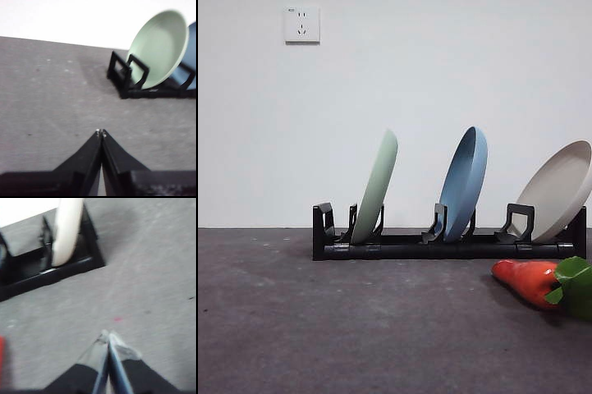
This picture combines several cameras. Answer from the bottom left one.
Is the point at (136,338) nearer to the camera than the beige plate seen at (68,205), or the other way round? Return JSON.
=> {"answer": "point at (136,338)"}
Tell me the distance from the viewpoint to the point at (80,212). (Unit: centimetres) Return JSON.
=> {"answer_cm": 35.7}
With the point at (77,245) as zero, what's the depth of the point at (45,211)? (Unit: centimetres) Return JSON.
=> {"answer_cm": 29.4}
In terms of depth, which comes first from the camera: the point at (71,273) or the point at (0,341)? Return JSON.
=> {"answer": "point at (0,341)"}
